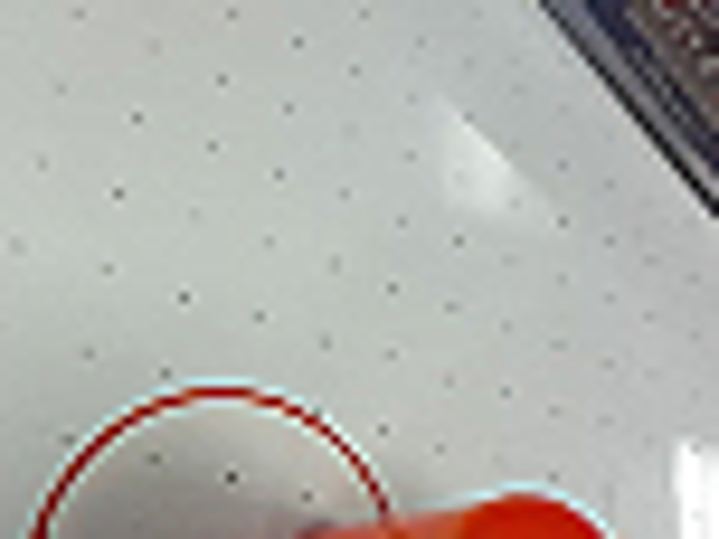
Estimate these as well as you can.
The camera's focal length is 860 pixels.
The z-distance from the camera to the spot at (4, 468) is 21.2 cm.
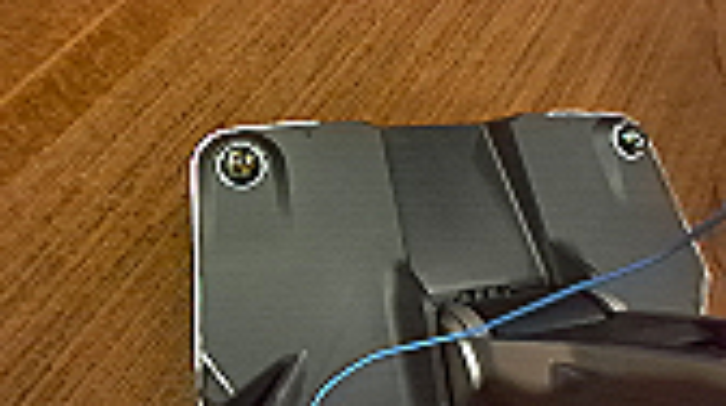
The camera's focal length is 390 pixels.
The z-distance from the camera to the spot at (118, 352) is 62.0 cm.
